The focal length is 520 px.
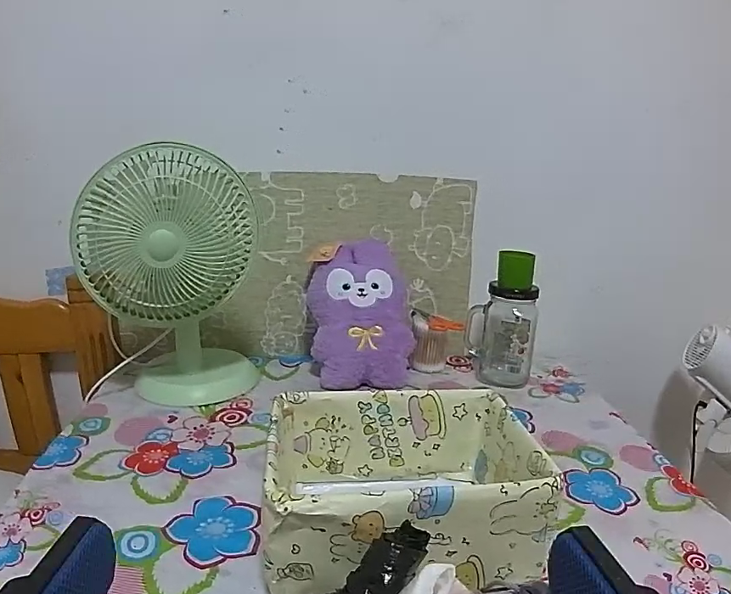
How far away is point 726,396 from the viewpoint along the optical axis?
2.446ft

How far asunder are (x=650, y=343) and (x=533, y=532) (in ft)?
2.391

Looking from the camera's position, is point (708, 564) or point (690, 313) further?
point (690, 313)

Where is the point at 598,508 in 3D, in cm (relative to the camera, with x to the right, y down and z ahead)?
(22.3, 19.0, 42.7)

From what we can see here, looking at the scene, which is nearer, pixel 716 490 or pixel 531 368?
pixel 531 368

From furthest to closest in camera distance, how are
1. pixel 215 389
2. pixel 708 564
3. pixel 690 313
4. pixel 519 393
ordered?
1. pixel 690 313
2. pixel 519 393
3. pixel 215 389
4. pixel 708 564

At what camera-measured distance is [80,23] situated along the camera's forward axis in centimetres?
65.1

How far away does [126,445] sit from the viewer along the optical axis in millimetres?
512

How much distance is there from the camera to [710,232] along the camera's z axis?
0.861m

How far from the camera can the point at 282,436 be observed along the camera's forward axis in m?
0.398

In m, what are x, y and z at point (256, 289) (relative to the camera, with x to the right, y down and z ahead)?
(-0.165, -0.013, 0.790)

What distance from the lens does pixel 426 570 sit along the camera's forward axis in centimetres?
24.1

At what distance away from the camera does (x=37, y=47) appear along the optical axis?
648 mm

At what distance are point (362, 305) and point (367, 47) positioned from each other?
39.2 centimetres

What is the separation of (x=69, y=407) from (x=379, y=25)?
802mm

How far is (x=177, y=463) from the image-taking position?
48.5cm

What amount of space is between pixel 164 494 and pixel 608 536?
40.3 cm

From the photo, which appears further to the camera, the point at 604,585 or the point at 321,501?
the point at 321,501

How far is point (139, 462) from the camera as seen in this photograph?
18.95 inches

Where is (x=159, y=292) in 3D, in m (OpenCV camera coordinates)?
(-0.228, -0.009, 0.550)

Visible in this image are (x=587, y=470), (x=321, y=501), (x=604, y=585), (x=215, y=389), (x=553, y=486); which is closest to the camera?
(x=604, y=585)

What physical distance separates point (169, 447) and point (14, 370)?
440 mm

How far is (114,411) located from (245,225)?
0.285 metres
